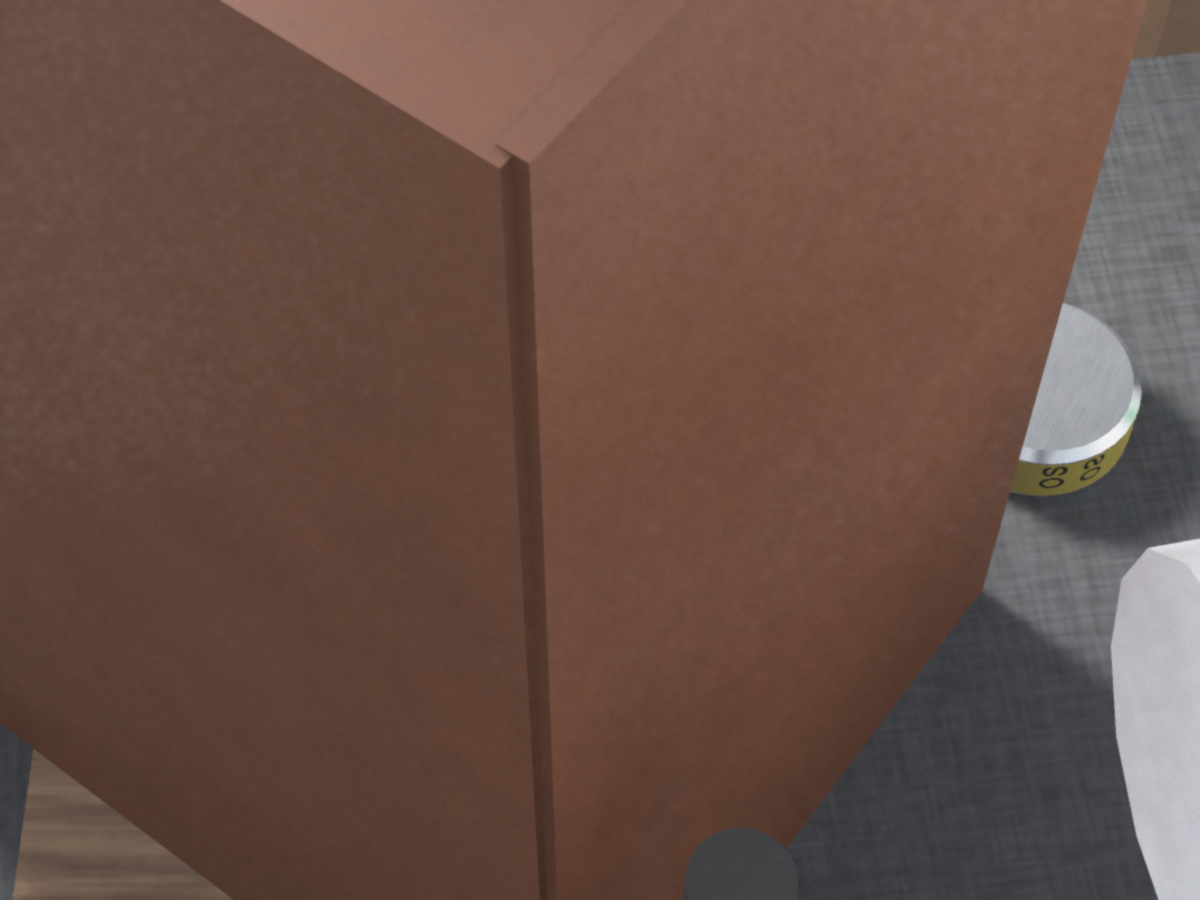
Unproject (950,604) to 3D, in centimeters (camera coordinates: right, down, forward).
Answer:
(14.2, 6.3, 99.0)

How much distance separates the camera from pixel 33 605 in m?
0.830

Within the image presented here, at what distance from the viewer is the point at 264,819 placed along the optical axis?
33.09 inches

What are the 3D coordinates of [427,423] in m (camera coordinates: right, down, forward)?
(-0.036, -0.006, 0.514)

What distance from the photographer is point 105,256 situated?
561mm

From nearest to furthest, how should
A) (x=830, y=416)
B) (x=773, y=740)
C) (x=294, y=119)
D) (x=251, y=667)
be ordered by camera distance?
(x=294, y=119)
(x=830, y=416)
(x=251, y=667)
(x=773, y=740)

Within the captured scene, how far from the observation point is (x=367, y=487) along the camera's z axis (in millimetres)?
561

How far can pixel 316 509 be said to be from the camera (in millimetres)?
593

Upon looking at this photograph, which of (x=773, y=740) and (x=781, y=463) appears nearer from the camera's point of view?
(x=781, y=463)

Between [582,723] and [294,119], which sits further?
[582,723]

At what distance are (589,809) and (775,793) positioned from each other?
0.223m

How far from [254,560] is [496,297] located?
0.217m

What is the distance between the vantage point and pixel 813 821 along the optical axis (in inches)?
38.59

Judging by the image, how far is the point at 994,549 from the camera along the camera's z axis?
3.432 ft

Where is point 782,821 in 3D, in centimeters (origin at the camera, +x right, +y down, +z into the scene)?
(7.0, 14.2, 93.6)

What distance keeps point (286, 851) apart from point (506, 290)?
44.8cm

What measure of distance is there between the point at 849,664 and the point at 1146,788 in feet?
1.059

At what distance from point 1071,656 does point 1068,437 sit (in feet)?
0.304

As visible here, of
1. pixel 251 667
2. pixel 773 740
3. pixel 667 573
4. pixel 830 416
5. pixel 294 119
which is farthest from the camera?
pixel 773 740

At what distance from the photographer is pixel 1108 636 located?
1.024 meters

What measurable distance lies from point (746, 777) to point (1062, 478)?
272 millimetres

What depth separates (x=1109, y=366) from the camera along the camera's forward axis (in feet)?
3.456
